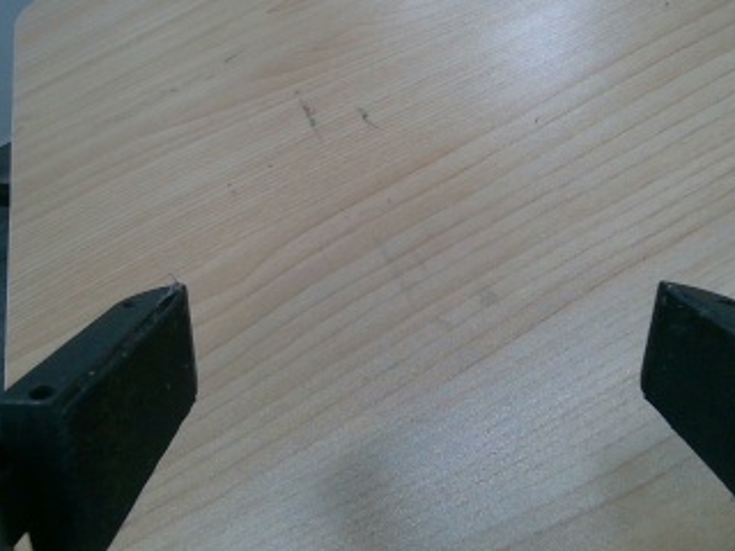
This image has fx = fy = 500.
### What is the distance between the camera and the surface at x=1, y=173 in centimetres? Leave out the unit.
130.2

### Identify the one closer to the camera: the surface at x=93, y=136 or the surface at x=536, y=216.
surface at x=536, y=216

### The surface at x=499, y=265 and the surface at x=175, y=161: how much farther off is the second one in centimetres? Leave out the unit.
6.7

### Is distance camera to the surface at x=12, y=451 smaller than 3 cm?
no

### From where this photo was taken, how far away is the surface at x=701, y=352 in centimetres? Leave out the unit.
7.8

